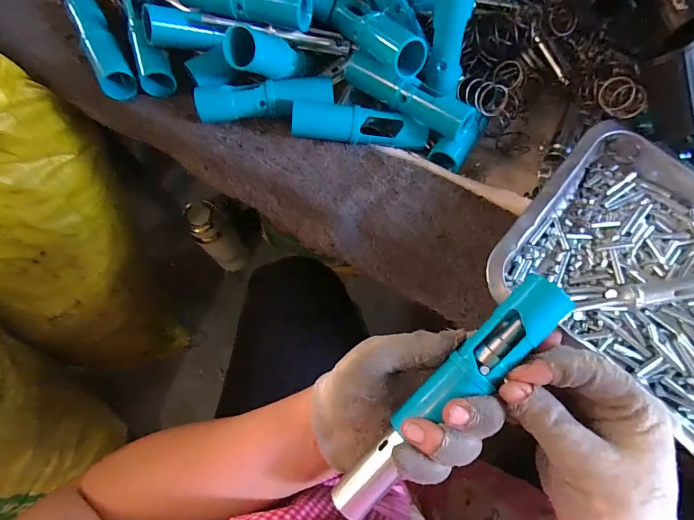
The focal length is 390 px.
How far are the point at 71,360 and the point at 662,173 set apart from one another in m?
0.827

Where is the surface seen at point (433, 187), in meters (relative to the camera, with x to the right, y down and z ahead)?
(0.075, -0.062, 0.339)

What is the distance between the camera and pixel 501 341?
0.215 m

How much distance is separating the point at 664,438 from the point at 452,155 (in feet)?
0.799

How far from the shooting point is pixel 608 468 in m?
0.184

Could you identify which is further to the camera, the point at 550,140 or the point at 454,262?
the point at 550,140

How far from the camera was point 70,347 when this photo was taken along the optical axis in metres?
0.634

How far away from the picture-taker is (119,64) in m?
0.362

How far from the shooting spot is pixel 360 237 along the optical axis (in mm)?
339

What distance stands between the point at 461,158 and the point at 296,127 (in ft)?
0.475

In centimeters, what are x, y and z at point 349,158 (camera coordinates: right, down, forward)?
(0.3, -9.0, 35.3)

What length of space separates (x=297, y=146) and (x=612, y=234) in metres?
0.274

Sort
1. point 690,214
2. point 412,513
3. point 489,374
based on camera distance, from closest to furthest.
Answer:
point 489,374
point 690,214
point 412,513

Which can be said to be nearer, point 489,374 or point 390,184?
point 489,374

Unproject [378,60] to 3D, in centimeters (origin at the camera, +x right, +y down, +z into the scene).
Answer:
(2.7, -16.8, 33.8)

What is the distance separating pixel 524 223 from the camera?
0.288 meters

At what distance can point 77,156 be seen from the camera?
495 mm

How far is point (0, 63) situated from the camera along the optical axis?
0.387 metres

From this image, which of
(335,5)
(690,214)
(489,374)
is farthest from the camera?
(335,5)

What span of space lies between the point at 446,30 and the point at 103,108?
1.097ft

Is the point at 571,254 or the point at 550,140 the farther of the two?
the point at 550,140

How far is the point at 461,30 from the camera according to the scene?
0.315 m

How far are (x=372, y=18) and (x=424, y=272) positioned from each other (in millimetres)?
219
